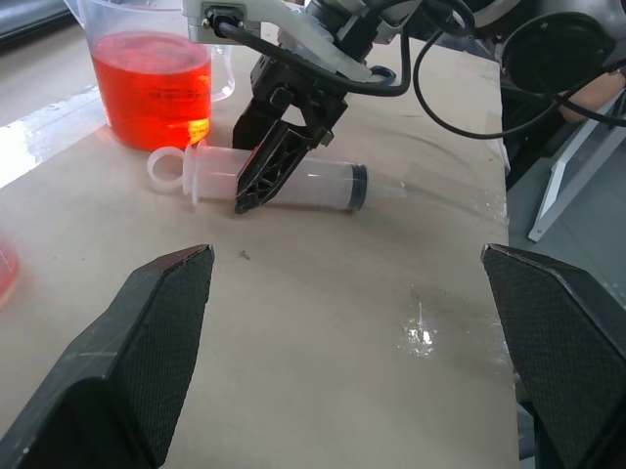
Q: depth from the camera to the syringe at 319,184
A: About 10 inches
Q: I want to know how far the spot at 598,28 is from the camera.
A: About 9 inches
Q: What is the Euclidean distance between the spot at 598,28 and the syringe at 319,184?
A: About 7 inches
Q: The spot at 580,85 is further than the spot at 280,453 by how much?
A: About 3 inches
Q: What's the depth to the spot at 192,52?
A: About 10 inches
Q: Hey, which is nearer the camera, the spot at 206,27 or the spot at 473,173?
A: The spot at 206,27
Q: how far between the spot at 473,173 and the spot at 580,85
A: About 5 inches
